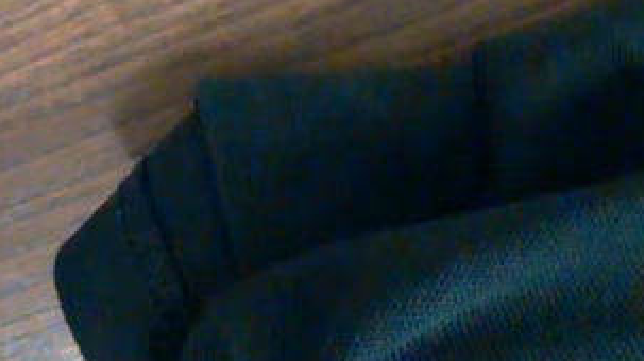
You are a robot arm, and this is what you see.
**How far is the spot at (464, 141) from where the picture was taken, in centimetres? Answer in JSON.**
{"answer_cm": 13.4}

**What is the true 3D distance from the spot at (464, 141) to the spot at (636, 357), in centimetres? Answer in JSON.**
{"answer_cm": 5.0}

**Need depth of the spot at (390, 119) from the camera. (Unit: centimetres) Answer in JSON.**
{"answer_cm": 13.3}

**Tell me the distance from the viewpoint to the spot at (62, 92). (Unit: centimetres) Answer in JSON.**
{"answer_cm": 14.0}

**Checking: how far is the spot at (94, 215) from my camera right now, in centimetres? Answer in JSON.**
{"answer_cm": 14.0}

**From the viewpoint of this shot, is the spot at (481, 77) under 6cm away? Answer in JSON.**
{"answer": false}

